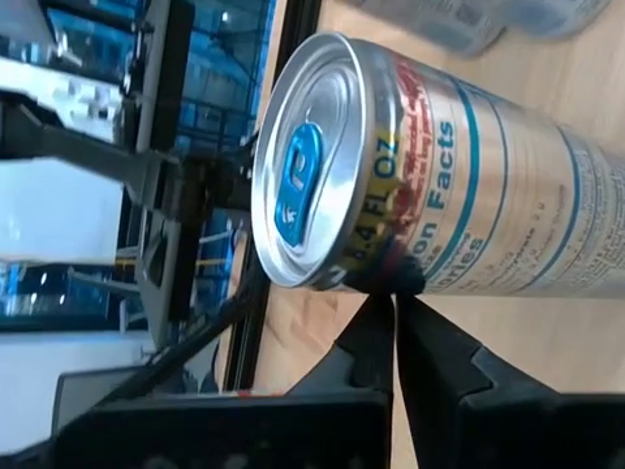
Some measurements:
From this vantage point, how far off is point (423,429) in millimeters?
75 mm
does point (25,237) exceed 6000 mm in distance from the camera
(Y/N)
N
I need to know: is point (124,332) nearer the camera than point (285,138) is? (Y/N)
N
What's the distance to point (81,358) from the camera position in millimeters?
3059 mm
Find the distance between point (25,237) and point (81,358). [millimeters]
888 mm
Work out how far point (263,203) is from the camera's viewpoint. [millimeters]
118 mm
Camera distance of point (438,326) in millimeters?
80 mm
Determine the distance from point (438,326) to point (124,332). [millimeters]
3482 mm
